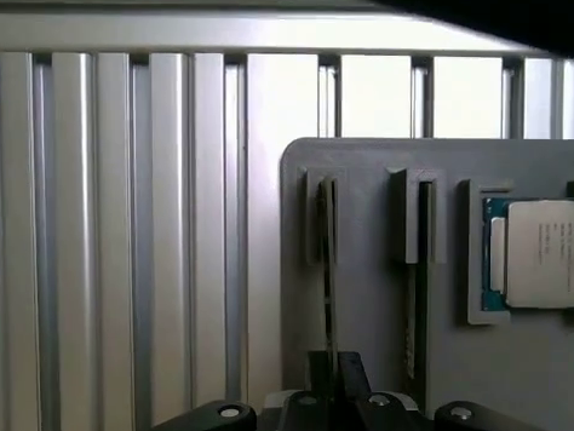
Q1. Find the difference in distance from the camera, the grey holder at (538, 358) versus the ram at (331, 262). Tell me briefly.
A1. That's about 26 mm.

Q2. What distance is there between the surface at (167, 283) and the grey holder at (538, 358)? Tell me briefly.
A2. My estimate is 160 mm.

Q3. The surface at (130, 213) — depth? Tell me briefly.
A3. The camera is 203 mm from the surface at (130, 213).

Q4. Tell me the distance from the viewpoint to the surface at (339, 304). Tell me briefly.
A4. Somewhere near 194 mm.

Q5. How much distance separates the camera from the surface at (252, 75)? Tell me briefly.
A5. Roughly 204 mm.

